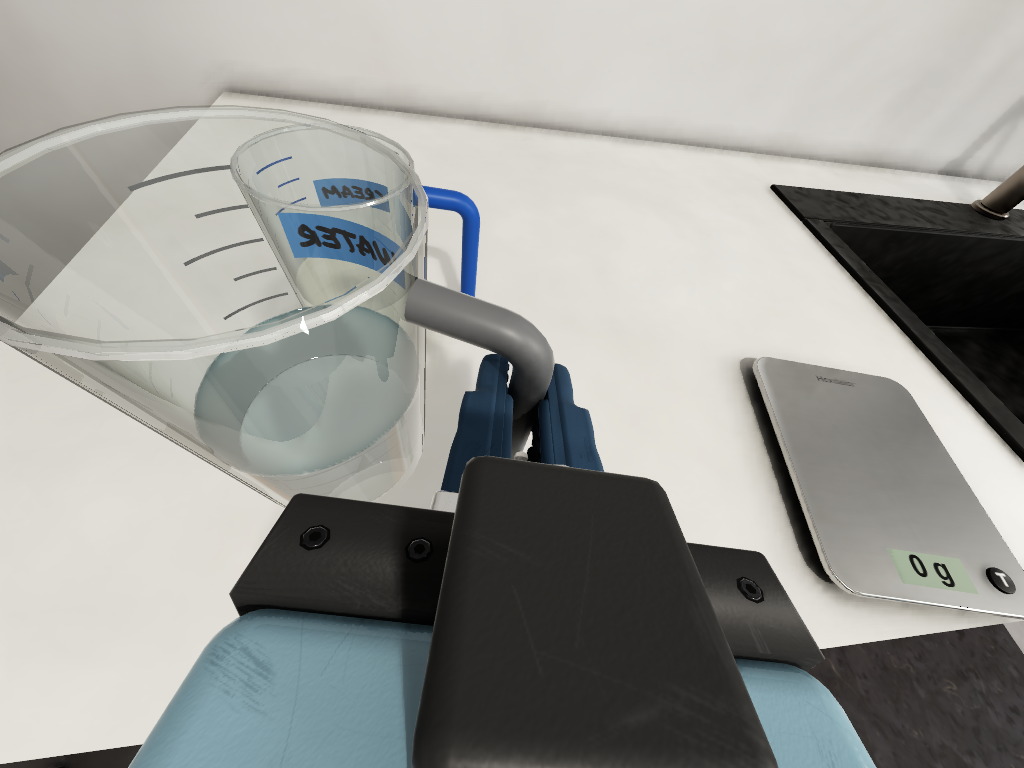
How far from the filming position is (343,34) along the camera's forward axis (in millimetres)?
558

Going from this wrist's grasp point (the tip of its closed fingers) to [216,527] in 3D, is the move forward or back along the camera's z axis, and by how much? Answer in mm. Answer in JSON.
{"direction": "forward", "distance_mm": 86}

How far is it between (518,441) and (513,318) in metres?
0.063

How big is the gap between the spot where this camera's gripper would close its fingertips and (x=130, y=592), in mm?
268

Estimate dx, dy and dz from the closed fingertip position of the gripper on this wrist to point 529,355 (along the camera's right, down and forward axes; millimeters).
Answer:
(1, -10, -48)

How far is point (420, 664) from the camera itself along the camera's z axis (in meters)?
0.050

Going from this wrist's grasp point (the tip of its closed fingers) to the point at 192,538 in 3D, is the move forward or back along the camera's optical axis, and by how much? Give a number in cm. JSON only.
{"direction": "forward", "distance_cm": 8.1}

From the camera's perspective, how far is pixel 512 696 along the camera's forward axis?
32 millimetres

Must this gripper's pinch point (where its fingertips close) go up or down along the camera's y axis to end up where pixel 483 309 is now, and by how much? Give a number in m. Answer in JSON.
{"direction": "up", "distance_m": 0.023}

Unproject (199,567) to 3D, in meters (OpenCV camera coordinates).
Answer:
(-0.195, 0.115, 0.231)

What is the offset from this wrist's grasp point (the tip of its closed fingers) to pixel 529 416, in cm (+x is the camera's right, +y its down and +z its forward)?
(0.3, 1.1, -2.1)

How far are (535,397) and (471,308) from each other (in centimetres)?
3.9

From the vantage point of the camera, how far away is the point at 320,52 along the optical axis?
1.876 feet

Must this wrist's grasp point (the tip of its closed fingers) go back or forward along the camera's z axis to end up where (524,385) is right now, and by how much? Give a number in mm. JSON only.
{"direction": "back", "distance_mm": 37}

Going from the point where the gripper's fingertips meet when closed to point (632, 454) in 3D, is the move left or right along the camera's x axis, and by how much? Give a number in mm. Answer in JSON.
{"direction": "right", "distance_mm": 100}

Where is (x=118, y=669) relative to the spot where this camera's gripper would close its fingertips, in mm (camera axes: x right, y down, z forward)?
(-217, 153, 42)

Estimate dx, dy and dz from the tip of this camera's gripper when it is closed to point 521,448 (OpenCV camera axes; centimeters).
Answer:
(0.0, 2.8, 0.6)

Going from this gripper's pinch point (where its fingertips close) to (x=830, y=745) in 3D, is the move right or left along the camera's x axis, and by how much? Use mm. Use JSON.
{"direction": "right", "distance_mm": 39}

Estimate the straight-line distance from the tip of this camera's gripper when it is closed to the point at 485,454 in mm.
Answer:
62
